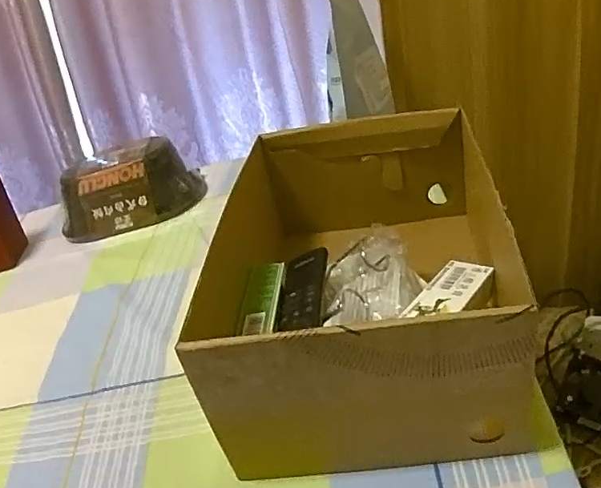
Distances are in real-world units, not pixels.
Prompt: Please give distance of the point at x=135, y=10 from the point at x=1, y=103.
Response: 0.486 m

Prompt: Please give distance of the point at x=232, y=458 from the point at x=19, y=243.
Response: 0.575 m

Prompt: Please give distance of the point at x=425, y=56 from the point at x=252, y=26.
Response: 0.879 m

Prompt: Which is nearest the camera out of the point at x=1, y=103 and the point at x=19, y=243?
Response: the point at x=19, y=243

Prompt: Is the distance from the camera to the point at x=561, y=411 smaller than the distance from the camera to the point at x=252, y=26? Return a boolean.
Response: true

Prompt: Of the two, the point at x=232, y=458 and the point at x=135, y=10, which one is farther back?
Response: the point at x=135, y=10

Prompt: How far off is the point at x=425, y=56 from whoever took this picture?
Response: 0.836 m

